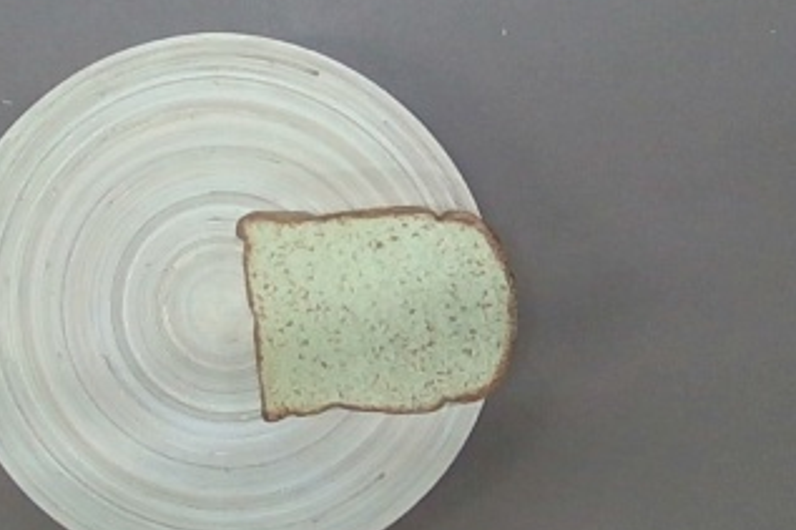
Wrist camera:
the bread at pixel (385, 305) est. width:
0.138 meters.
